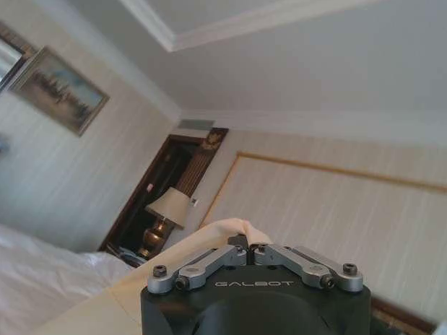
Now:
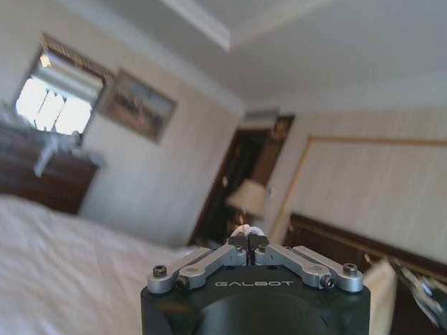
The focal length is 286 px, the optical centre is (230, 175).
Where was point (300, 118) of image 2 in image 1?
[233, 133]
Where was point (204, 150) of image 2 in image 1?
[131, 151]
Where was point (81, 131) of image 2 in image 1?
out of view
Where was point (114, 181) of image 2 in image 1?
[18, 170]
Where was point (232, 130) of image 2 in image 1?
[165, 135]
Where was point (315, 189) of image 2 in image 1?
[237, 203]
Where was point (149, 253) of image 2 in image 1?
[41, 253]
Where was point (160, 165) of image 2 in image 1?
[79, 160]
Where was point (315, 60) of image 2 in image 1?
[252, 79]
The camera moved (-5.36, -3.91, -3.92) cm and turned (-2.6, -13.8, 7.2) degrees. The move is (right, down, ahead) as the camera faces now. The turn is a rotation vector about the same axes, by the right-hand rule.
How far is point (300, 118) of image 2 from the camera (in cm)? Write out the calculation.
Match in image 1: (233, 133)
Lens distortion: small
Corrected for the turn = (233, 133) rotated by (2.6, 13.8, -7.2) degrees = (297, 114)
Disparity in y = 114 - 118 = -4 px, too small to triangulate
Depth: about 322.4 cm
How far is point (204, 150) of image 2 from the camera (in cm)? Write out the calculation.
Match in image 1: (131, 151)
Lens distortion: small
Corrected for the turn = (131, 151) rotated by (2.6, 13.8, -7.2) degrees = (200, 147)
Disparity in x = 200 - 204 = -4 px, too small to triangulate
Depth: about 408.7 cm
